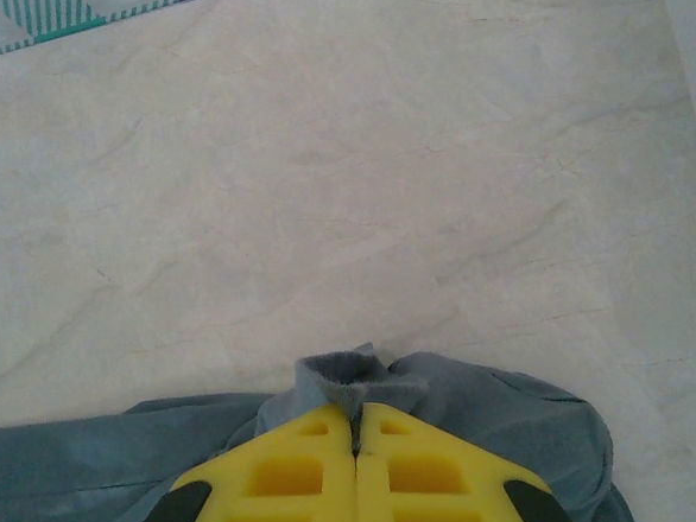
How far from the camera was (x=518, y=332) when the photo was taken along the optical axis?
279mm

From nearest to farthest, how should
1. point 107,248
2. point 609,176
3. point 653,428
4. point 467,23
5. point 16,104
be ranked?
point 653,428 < point 609,176 < point 467,23 < point 107,248 < point 16,104

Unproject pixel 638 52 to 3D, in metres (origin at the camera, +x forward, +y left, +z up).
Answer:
(0.301, -0.190, 0.136)

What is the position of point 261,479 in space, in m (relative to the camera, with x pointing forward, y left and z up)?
(0.072, 0.013, -0.034)

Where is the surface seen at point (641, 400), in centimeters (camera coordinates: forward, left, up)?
(25.3, -16.0, -7.6)

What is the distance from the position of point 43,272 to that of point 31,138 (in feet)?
0.463

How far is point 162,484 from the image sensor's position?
0.291 m

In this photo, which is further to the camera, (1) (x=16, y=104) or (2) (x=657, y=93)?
(1) (x=16, y=104)

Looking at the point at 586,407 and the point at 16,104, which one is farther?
the point at 16,104

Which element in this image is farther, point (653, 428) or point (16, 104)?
point (16, 104)

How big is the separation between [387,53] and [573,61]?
0.131 meters

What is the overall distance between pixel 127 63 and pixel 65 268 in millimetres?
197

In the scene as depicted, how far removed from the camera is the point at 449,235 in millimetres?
305

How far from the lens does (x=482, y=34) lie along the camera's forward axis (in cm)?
33.5

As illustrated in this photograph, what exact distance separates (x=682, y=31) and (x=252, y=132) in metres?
0.296

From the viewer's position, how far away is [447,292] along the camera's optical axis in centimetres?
29.6

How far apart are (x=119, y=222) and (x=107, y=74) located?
0.511ft

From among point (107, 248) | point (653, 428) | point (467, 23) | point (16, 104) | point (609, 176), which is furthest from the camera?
point (16, 104)

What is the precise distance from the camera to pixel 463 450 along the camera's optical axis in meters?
0.072

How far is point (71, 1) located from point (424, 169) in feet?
1.302

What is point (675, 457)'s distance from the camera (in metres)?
0.243

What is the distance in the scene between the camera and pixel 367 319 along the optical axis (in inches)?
12.02

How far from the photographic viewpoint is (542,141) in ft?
0.995
